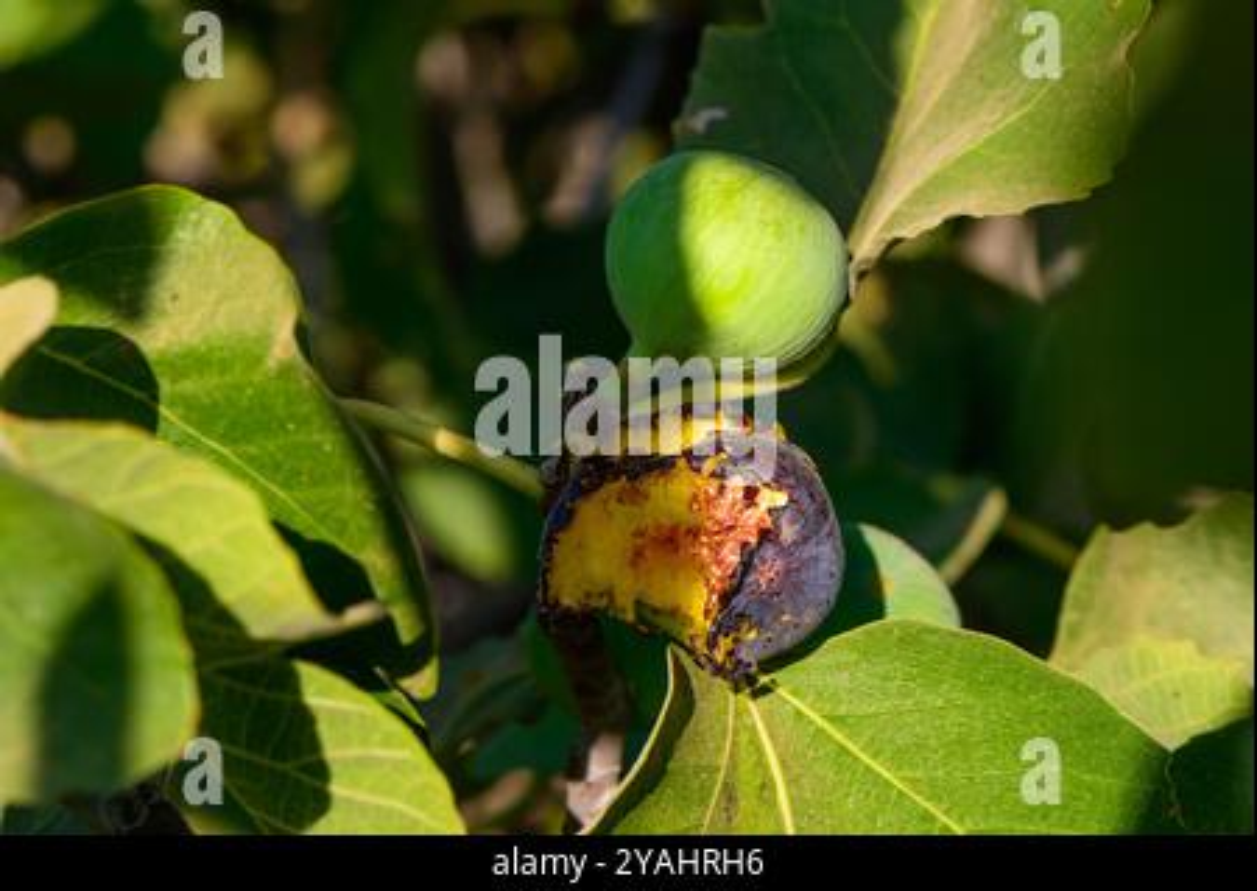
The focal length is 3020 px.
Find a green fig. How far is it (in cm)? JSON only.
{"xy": [724, 261], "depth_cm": 46.8}
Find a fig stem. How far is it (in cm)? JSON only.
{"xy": [445, 445], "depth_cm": 47.9}
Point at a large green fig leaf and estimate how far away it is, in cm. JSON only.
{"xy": [889, 744], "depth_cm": 47.7}
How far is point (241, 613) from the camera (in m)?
0.41
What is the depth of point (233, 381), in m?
0.46
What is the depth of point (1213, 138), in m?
0.31
